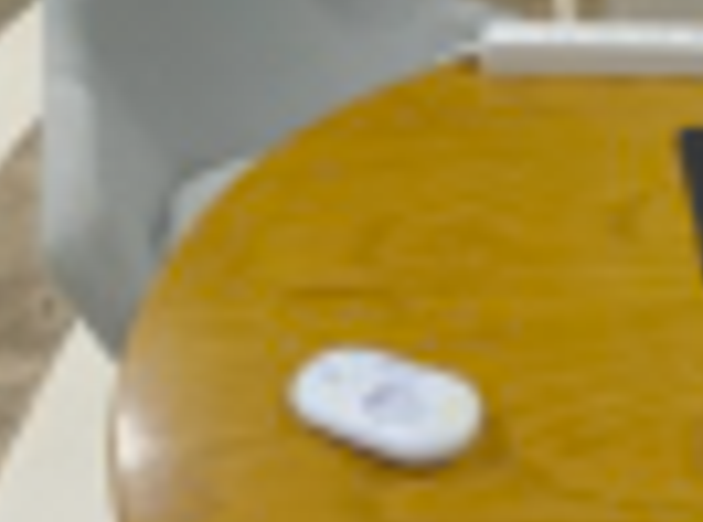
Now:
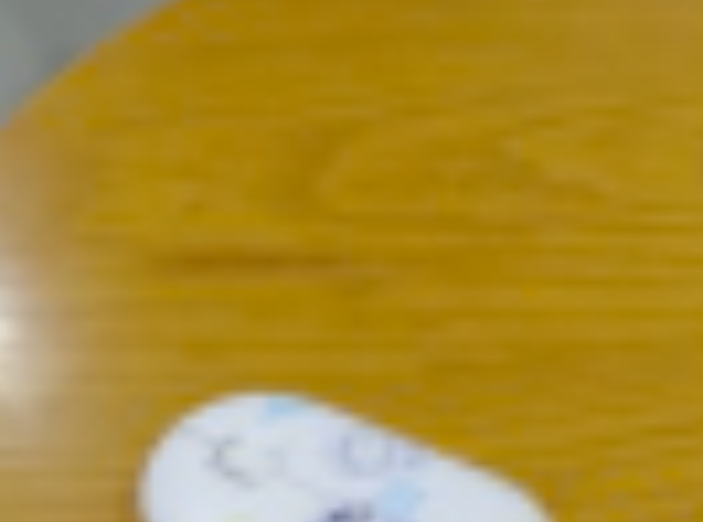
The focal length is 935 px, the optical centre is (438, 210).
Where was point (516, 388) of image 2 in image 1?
[479, 345]
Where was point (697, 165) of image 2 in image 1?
[600, 225]
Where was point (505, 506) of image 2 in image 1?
[458, 383]
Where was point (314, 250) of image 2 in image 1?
[379, 284]
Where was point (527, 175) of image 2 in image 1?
[497, 238]
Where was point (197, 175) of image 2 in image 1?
[313, 249]
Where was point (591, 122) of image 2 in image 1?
[539, 204]
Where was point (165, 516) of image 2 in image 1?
[309, 399]
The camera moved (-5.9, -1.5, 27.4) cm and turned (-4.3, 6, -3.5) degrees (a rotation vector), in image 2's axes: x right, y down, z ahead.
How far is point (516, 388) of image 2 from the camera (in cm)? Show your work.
Match in image 1: (479, 345)
Lens distortion: small
With the camera's turn undone = (479, 345) rotated by (4.3, -6, 3.5) degrees = (375, 273)
Shift in x = 375 − 516 = -141 px
Pixels from centre = 375 − 438 = -63 px
Depth = (focal length × move right − pixels from centre × move ahead) ÷ shift = (935 × (-5.9) − (-63) × 27.4) ÷ (-141) = (-5516.5 − (-1726.2)) ÷ (-141) = -3790.3 ÷ (-141) = 26.9 cm
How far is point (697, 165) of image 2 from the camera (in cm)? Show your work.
Match in image 1: (600, 225)
Lens distortion: too large to triangulate
Depth ≈ 36.2 cm
